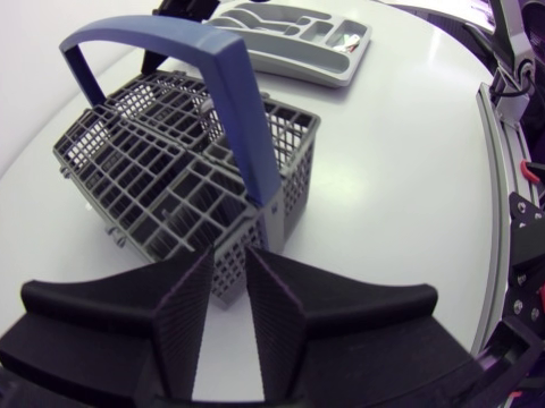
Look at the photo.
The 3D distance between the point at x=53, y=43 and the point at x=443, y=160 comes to 82.0cm.
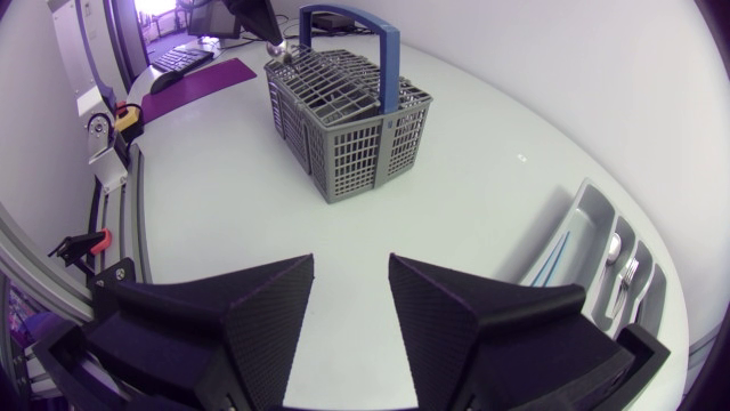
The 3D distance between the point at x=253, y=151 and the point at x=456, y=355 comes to 40.7cm.
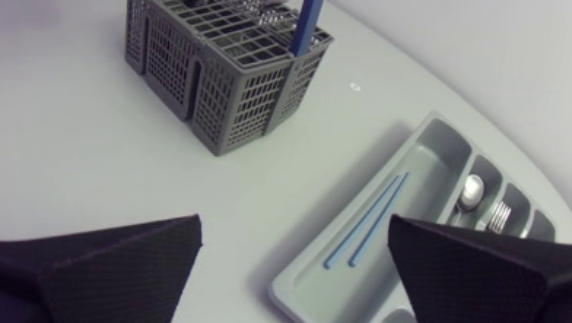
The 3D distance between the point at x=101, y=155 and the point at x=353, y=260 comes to 27.6cm.
